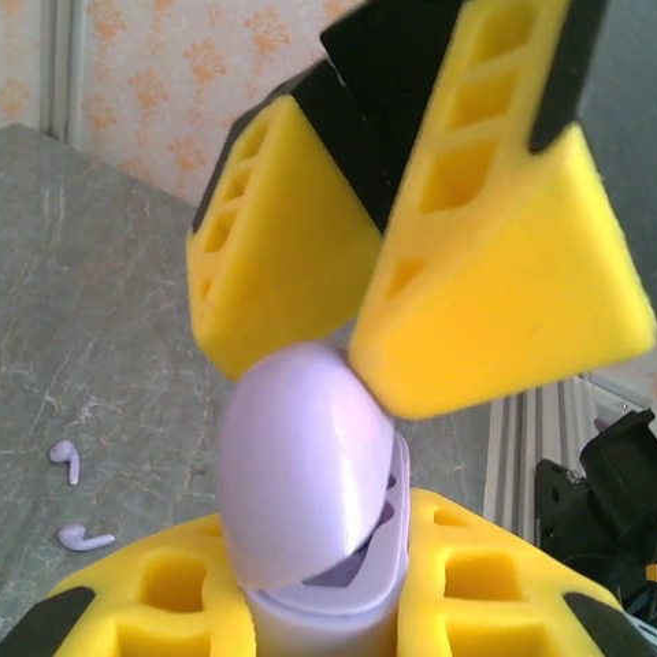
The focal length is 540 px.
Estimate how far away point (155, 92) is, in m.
0.712
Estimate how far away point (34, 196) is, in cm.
60.8
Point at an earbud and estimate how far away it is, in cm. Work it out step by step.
Pixel: (73, 539)
Opposite edges: (58, 537), (114, 537)
Apparent size = 114 - 58 = 56 px
Physical size: about 3.3 cm
Distance from the camera = focal length * physical size / apparent size = 540 * 3.3 / 56 = 31.8 cm
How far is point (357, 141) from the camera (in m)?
0.134
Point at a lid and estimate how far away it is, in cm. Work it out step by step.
Pixel: (307, 438)
Opposite edges: (305, 342), (305, 578)
Apparent size = 578 - 342 = 236 px
Physical size: about 2.9 cm
Distance from the camera = focal length * physical size / apparent size = 540 * 2.9 / 236 = 6.6 cm
